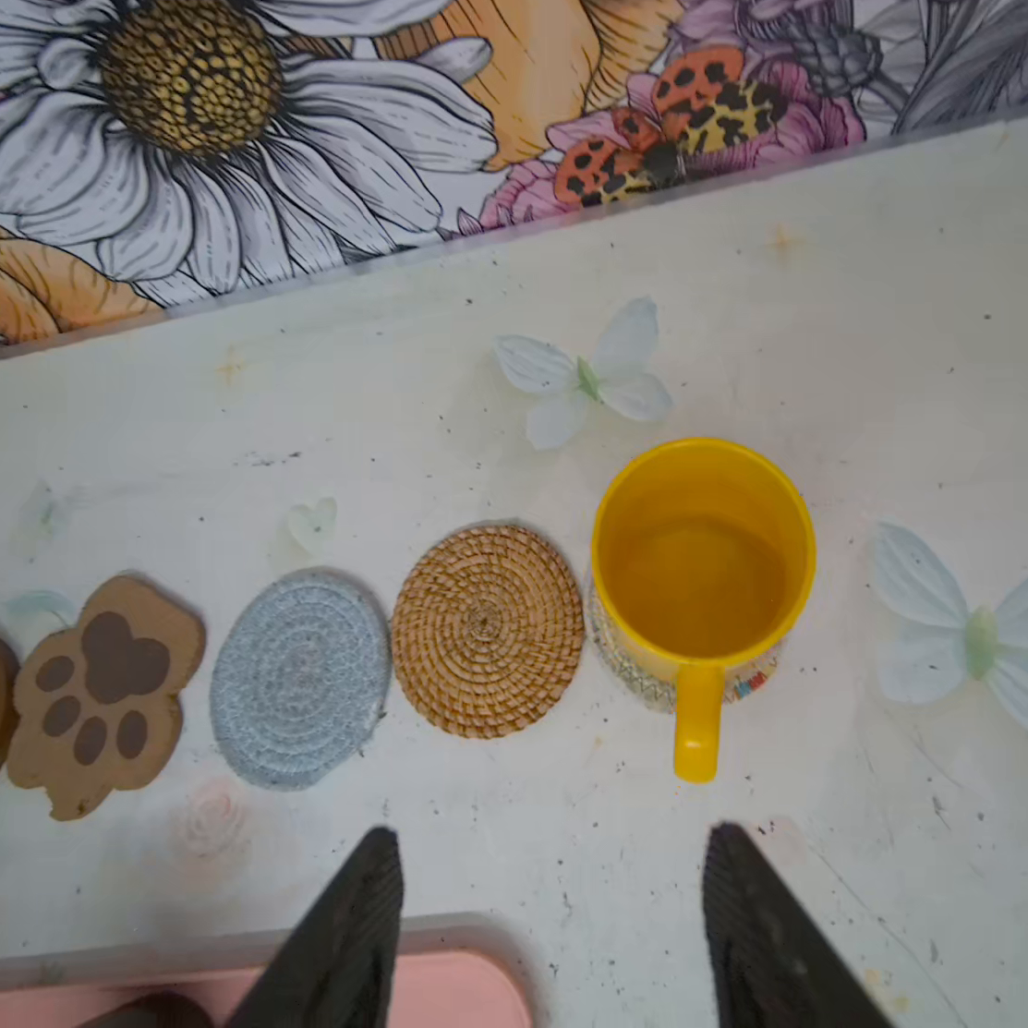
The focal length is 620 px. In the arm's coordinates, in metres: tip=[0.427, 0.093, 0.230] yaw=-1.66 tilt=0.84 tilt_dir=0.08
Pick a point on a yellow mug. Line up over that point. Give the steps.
Yellow mug: at (690, 494)
Spot straight below the gripper: (632, 786)
Error right in the picture ~ 0.036 m
Error up in the picture ~ 0.116 m
Picture right, in the arm's axes = (cos(yaw), sin(yaw)) = (cos(-1.66), sin(-1.66)) = (-0.089, -0.996)
Picture up, in the arm's axes = (-sin(yaw), cos(yaw)) = (0.996, -0.089)
Move = error right * picture right + error up * picture up = 0.036 * (-0.089, -0.996) + 0.116 * (0.996, -0.089) = (0.112, -0.046) m
Target = tip + move = (0.427, 0.093) + (0.112, -0.046) = (0.539, 0.047) m
Distance to move = sqrt(0.112**2 + (-0.046)**2) = 0.121 m
Lined up already (within 0.02 m)? 0.121 >= 0.02, so no
